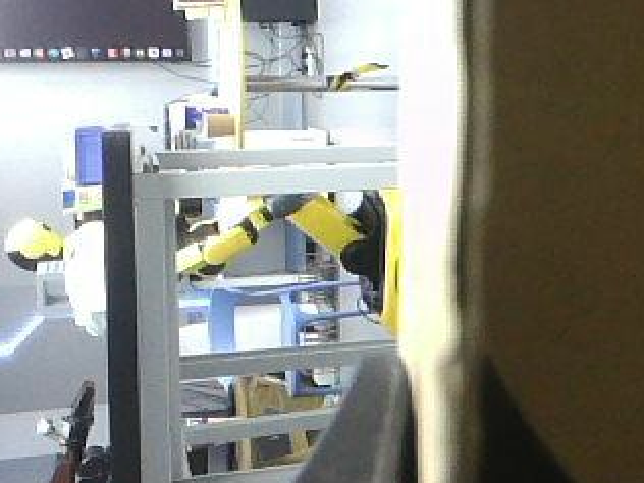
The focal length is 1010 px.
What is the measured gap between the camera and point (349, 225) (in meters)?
3.404

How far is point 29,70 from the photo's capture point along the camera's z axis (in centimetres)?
489.3

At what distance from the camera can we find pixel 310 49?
5.114 m

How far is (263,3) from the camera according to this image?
501.2cm

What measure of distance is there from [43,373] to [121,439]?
381.7 centimetres

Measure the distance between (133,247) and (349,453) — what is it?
154.5 centimetres

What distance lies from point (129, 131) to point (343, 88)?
6.062ft

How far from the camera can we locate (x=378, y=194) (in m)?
3.445

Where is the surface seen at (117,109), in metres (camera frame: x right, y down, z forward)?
(-0.992, -0.651, 4.999)

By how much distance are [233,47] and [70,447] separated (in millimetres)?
1273

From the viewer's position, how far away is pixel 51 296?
2525 millimetres

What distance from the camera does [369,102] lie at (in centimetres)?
409.1

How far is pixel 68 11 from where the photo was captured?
480.4 centimetres

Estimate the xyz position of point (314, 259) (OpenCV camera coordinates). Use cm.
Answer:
(-3.3, 8.9, 501.7)

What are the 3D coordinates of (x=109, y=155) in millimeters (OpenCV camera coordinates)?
(-324, -133, 1576)

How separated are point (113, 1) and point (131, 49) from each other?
0.796 ft

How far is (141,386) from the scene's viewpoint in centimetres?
165.1
